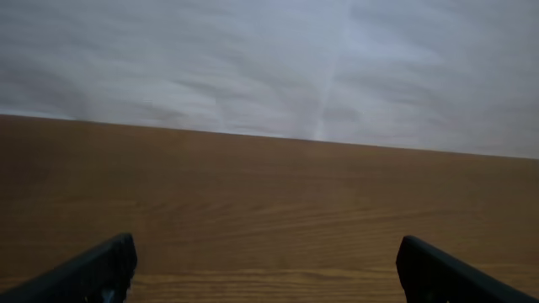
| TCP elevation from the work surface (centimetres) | 19.6 |
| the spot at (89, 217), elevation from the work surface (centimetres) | 0.0 |
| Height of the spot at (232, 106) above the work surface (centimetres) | 6.9 |
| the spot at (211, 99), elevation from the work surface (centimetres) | 7.8 |
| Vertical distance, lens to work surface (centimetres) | 27.0 |
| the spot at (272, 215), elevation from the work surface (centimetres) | 0.0 |
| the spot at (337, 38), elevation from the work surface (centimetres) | 24.6 |
